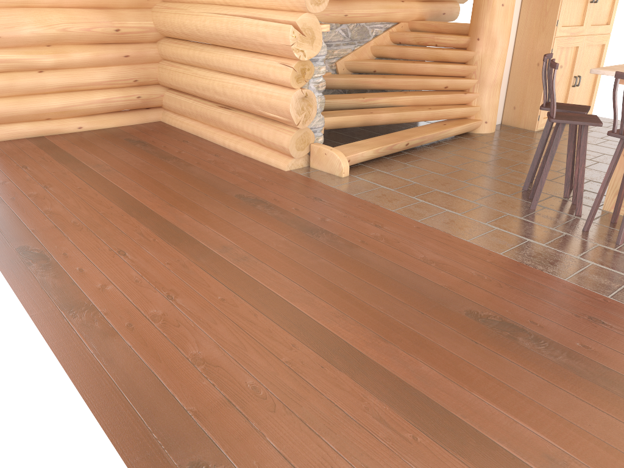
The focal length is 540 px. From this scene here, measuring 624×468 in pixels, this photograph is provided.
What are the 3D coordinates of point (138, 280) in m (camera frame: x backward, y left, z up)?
(-3.67, 1.18, -0.32)

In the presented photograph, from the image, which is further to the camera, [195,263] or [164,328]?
[195,263]

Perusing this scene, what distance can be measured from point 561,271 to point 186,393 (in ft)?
9.19

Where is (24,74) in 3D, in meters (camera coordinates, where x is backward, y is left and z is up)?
(-6.76, 3.60, 1.99)

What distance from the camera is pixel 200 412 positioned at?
2.54 meters

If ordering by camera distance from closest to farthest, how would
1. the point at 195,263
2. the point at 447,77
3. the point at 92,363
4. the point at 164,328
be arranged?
1. the point at 92,363
2. the point at 164,328
3. the point at 195,263
4. the point at 447,77

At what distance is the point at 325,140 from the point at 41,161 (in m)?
3.47

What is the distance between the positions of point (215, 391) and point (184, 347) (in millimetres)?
425

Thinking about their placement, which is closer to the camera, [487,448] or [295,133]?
[487,448]

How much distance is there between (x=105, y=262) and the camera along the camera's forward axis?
3.90 meters

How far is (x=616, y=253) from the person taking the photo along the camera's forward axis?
4235 millimetres

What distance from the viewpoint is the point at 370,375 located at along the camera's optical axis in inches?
111

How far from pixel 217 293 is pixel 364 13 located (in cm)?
542

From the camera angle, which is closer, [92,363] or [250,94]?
[92,363]

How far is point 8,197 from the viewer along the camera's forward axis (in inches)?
199

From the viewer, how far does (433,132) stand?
697 centimetres

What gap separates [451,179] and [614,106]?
1.88m

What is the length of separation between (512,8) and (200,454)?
7.14 m

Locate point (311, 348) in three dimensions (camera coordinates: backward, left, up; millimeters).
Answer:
(-3017, 5, -641)

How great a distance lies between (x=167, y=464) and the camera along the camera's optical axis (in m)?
2.26

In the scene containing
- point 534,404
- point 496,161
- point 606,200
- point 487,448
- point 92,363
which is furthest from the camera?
point 496,161

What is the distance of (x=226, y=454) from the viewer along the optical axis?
2.31 metres

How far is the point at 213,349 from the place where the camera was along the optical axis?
2.99m
